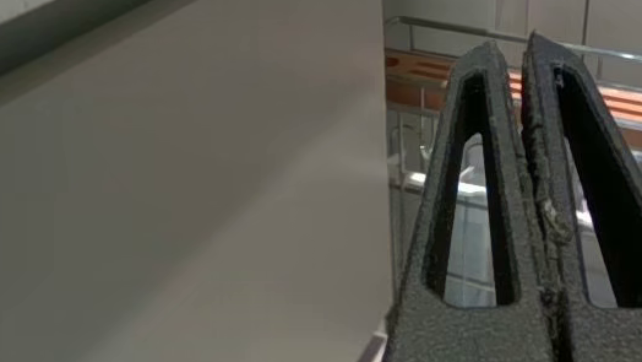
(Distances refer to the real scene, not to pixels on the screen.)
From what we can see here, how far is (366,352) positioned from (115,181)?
344 mm

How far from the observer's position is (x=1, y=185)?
28.5 cm

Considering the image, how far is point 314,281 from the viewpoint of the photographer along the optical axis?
0.517 meters

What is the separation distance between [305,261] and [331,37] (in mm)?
137

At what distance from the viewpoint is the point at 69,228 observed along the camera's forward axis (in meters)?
0.318

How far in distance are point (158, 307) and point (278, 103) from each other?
0.386 ft

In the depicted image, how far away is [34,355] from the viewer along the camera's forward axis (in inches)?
12.61

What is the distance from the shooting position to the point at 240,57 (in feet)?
1.270

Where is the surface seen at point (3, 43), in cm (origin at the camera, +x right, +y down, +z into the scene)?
(-10.3, -4.6, 27.8)

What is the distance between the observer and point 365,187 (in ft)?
1.824

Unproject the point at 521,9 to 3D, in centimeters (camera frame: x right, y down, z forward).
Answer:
(20.6, -17.8, 80.2)

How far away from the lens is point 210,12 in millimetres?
357

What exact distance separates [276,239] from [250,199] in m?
0.043

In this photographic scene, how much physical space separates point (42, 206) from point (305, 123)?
0.184 metres

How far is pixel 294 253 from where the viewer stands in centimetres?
48.5

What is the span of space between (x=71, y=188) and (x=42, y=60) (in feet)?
0.164

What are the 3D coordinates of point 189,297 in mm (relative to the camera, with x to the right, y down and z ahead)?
(-61, 54, 400)

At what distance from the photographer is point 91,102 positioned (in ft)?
1.014
